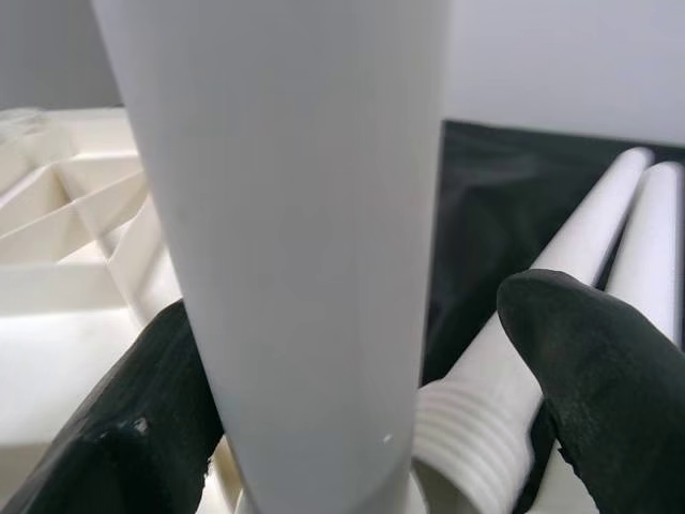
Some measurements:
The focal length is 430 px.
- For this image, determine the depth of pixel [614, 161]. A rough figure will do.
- 37 centimeters
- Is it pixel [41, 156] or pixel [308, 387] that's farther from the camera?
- pixel [41, 156]
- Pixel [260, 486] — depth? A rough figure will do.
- 7 centimeters
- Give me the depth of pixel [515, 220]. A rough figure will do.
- 30 centimeters
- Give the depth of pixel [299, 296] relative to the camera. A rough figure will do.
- 5 centimeters
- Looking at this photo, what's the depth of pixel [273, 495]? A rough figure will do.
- 7 centimeters
